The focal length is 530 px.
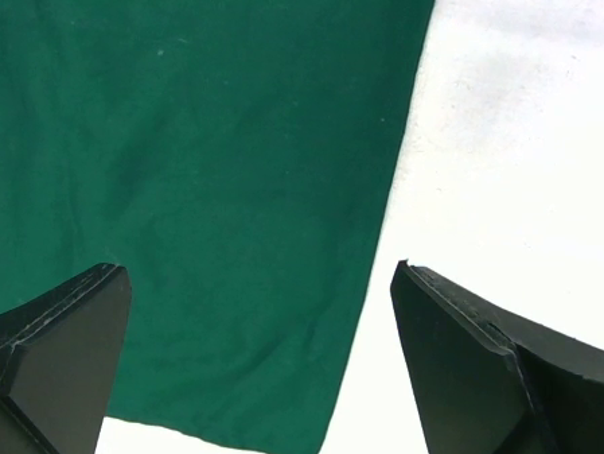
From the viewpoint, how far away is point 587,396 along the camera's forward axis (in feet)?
0.214

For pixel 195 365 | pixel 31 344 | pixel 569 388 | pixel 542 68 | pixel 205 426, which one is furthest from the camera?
pixel 205 426

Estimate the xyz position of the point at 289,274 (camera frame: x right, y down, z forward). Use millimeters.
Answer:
(-8, 28, 321)

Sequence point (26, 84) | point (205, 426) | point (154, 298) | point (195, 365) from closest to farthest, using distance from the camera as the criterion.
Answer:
point (26, 84)
point (154, 298)
point (195, 365)
point (205, 426)

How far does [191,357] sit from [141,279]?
6.9cm

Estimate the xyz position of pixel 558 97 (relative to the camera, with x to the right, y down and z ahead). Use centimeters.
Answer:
(12.1, -6.1, 25.6)

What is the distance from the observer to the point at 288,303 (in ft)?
1.090

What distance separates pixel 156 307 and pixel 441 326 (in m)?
0.265

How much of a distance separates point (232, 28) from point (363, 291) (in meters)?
0.168

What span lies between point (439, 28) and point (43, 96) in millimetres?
207

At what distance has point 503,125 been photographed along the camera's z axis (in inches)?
10.46

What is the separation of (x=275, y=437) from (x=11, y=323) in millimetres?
332

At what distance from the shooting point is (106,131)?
28.1cm

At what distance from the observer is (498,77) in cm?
25.4

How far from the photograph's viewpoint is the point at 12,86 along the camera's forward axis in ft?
0.896

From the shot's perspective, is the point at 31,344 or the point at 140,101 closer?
the point at 31,344

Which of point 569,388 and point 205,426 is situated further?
point 205,426

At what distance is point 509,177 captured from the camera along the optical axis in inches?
11.01

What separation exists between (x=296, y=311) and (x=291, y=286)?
0.020 metres

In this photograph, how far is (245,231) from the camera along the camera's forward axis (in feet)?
1.011

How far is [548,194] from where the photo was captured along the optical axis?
0.928 ft

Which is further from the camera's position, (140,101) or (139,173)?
(139,173)

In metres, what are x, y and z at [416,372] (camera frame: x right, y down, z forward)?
(0.027, 0.035, 0.132)
